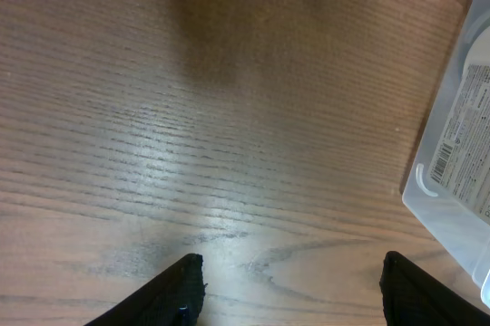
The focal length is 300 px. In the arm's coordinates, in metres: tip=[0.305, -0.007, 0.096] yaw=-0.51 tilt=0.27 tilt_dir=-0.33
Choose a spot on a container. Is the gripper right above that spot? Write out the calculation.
Container: at (488, 194)
Going straight down, the gripper lands at: (244, 152)
Offset right in the image ≈ 0.107 m
Offset up in the image ≈ 0.001 m
Image right, in the arm's axes = (cos(yaw), sin(yaw)) = (cos(-0.51), sin(-0.51)) = (0.873, -0.488)
Image up, in the arm's axes = (-sin(yaw), cos(yaw)) = (0.488, 0.873)
Move = offset right * image right + offset up * image up = 0.107 * (0.873, -0.488) + 0.001 * (0.488, 0.873) = (0.094, -0.051) m
Target = tip + move = (0.305, -0.007) + (0.094, -0.051) = (0.399, -0.058) m
Length of the move = sqrt(0.094^2 + (-0.051)^2) = 0.107 m
Lined up (within 0.02 m)? 0.107 >= 0.02, so no
